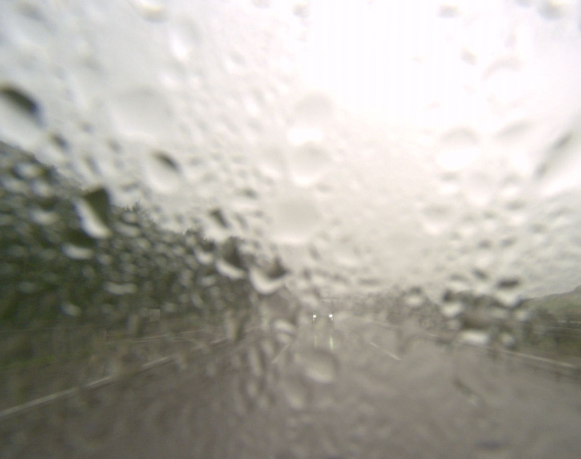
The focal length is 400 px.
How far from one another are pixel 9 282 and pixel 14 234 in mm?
5246

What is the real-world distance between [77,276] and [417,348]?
41411 mm

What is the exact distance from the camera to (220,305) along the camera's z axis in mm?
69458

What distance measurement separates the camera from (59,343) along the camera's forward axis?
14.3 metres

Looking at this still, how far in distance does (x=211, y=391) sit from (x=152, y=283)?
42365mm

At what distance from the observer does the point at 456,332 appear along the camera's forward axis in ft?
68.0

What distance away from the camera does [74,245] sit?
46.3m

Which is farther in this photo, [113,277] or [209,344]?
[113,277]

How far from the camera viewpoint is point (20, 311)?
39824mm

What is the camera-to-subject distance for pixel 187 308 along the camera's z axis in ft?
191

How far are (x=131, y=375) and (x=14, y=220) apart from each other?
40.5 meters

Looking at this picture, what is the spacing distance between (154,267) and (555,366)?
45533 mm

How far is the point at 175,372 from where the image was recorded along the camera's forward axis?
1059 cm

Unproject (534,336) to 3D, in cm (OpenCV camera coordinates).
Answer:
(799, 346, 1232)

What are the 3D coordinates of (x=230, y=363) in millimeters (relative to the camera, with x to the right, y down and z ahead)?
(-1888, 4234, 12369)

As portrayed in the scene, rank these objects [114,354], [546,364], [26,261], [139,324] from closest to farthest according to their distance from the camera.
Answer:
[546,364] < [114,354] < [139,324] < [26,261]

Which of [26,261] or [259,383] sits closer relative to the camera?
[259,383]

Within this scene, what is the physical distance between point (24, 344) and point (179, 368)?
493cm

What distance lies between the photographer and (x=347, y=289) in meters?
2.78

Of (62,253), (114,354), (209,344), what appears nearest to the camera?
(114,354)

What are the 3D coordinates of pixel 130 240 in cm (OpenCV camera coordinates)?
(-1918, 177, 5092)

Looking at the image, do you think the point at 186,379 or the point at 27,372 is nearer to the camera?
the point at 186,379

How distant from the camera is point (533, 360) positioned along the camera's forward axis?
10.3 meters
